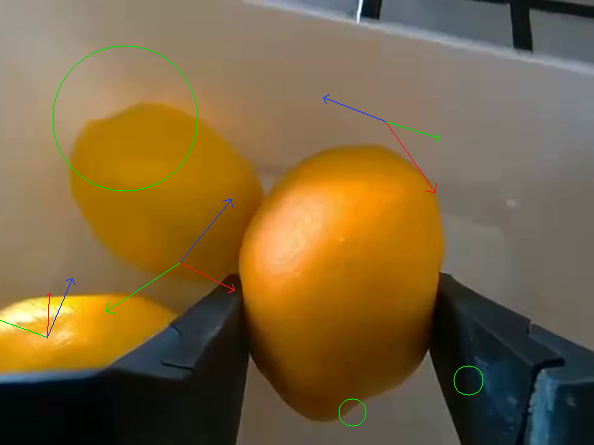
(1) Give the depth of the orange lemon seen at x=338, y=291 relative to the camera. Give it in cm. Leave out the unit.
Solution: 7.9
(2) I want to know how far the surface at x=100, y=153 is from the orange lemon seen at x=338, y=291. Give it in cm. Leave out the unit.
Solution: 8.9
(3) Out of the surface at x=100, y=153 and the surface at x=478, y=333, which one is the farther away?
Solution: surface at x=100, y=153
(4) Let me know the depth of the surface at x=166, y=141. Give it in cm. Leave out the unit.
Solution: 12.7
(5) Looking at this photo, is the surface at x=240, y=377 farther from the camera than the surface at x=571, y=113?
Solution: No.
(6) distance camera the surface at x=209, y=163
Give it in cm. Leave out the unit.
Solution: 12.9
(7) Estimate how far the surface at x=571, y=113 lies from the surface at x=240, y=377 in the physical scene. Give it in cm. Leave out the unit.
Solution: 11.2
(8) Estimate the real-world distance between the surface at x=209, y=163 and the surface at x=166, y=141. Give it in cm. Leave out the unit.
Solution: 1.5
